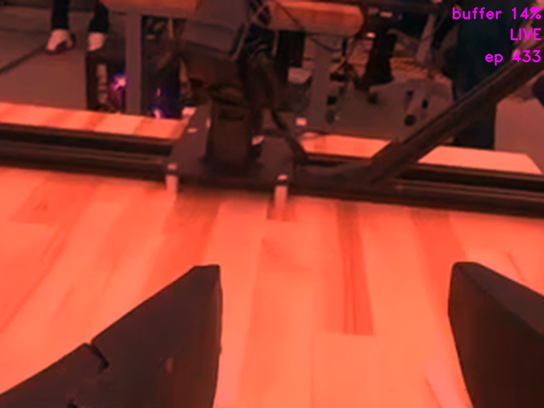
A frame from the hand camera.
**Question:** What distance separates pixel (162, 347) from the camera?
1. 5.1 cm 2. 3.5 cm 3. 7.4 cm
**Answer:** 3.

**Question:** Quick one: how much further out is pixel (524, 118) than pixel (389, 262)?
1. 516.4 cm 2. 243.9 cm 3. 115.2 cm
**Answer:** 2.

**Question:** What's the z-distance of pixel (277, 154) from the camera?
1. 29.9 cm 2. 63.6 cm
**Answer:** 2.

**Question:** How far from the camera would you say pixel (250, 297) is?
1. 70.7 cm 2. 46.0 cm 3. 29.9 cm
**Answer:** 2.

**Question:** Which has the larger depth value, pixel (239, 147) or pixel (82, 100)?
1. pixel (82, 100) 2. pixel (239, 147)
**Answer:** 1.

